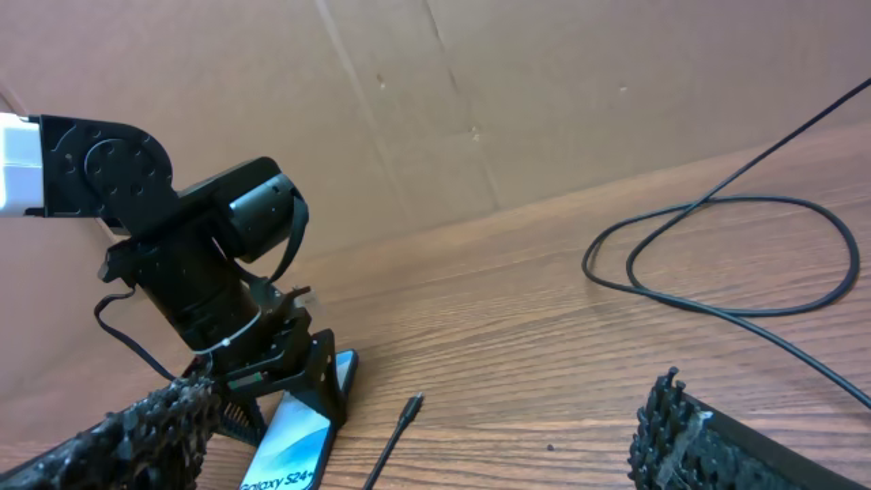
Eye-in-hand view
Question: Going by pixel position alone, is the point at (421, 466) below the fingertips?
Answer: Yes.

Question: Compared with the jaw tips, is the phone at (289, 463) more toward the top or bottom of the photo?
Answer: The phone at (289, 463) is nearer the bottom of the photo than the jaw tips.

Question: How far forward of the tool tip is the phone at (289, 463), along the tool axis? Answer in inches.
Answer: 6.8 in from the fingertips.

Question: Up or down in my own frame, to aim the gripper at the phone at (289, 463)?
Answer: Move down.

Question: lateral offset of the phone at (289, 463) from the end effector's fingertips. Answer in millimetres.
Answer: Maybe 114 mm left.

